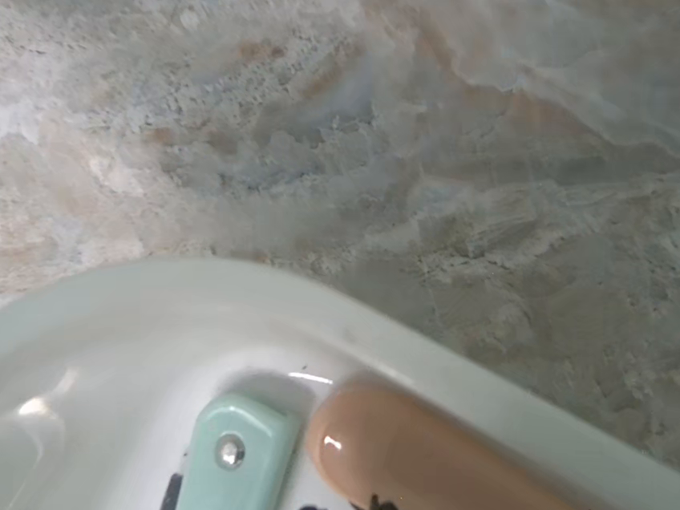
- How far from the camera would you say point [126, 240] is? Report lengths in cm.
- 13.0 cm
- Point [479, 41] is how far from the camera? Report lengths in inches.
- 5.0 in
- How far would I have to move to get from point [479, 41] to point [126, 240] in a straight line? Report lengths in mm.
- 96 mm
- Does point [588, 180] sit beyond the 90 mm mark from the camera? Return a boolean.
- True
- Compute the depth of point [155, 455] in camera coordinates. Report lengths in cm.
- 12.8 cm
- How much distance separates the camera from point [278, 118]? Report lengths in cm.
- 13.0 cm
